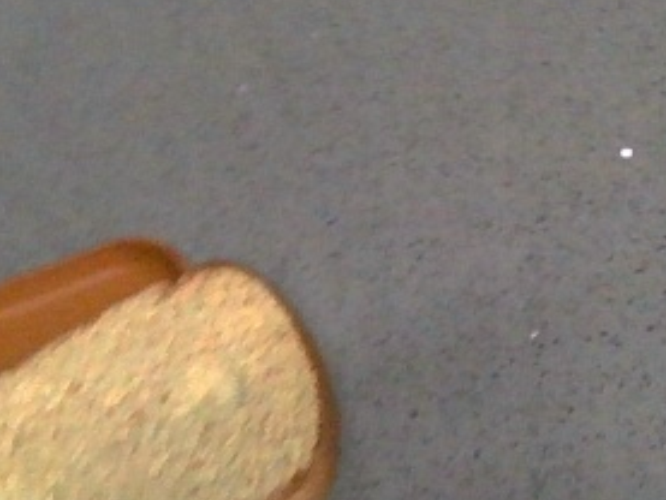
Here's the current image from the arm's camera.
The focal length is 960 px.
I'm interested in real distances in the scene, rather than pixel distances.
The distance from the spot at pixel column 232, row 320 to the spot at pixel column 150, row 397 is 38 mm.
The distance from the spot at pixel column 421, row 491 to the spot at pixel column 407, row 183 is 136 mm.
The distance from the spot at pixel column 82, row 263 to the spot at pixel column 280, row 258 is 82 mm.
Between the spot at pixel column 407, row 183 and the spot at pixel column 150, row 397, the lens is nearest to the spot at pixel column 150, row 397.
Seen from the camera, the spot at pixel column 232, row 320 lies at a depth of 322 mm.
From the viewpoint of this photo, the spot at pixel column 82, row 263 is 392 mm away.
